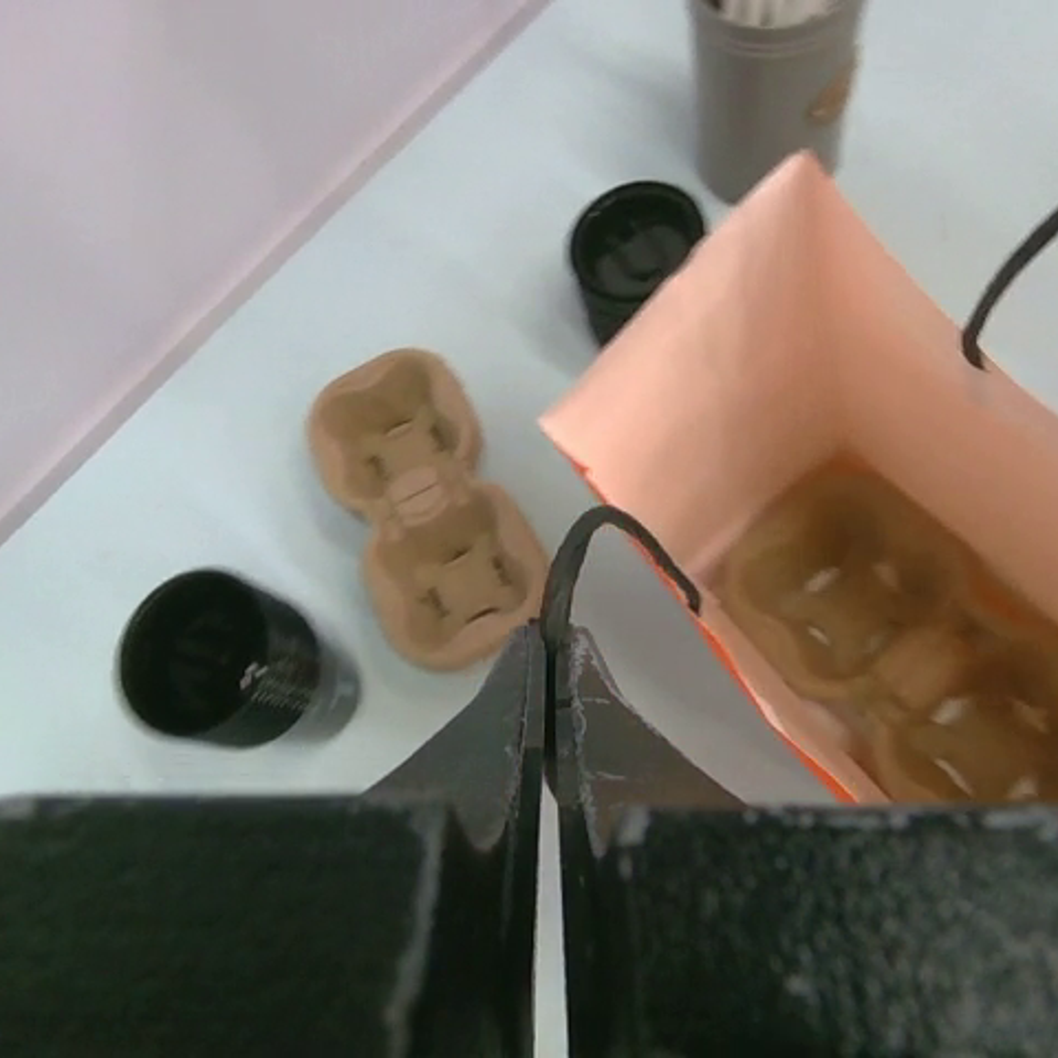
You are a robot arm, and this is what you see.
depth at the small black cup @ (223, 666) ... 0.510 m
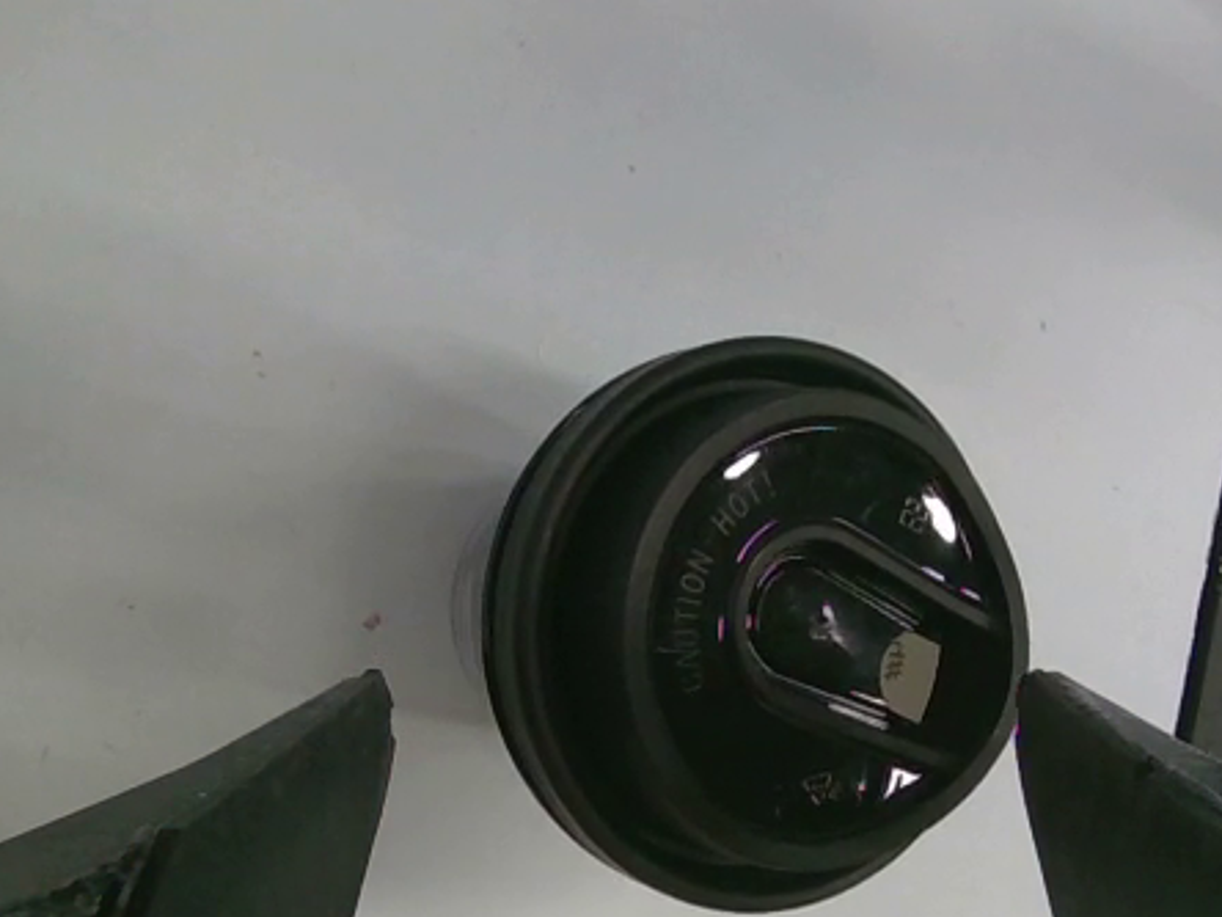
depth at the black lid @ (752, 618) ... 0.154 m
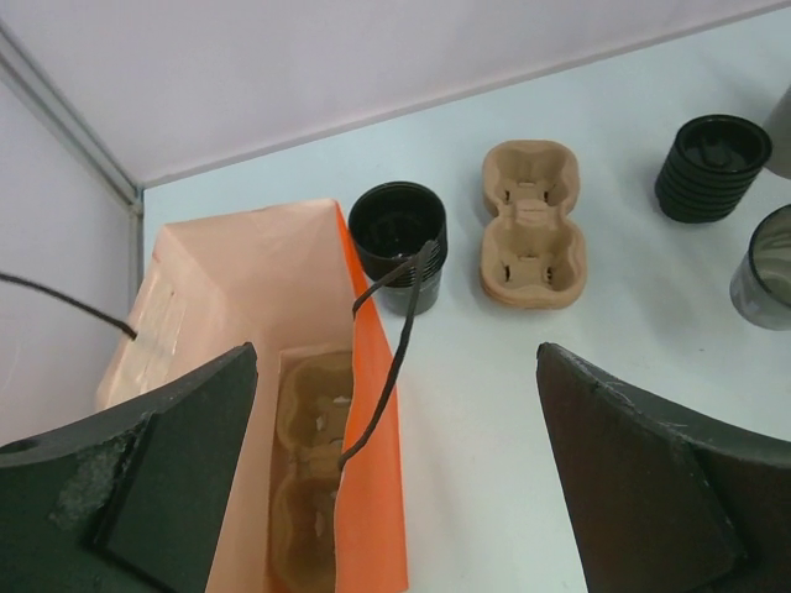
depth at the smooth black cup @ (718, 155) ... 0.517 m
